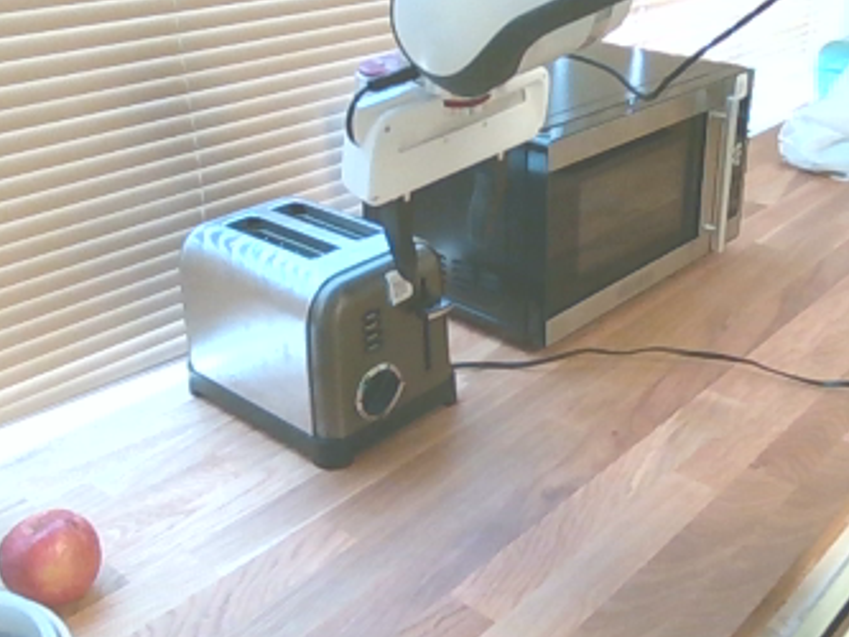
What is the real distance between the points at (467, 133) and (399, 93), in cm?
7.8
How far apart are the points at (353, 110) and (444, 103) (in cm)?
7.8
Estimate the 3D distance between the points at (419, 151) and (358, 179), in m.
0.05
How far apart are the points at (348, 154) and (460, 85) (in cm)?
16.5
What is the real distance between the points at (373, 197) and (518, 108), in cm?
15.7
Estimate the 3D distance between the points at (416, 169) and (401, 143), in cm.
2.9
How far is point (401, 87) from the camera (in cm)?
76.4
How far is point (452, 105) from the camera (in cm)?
78.4
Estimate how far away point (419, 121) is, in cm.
77.4
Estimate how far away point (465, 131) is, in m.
0.82
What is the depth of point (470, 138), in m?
0.83
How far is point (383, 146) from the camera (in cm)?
75.9
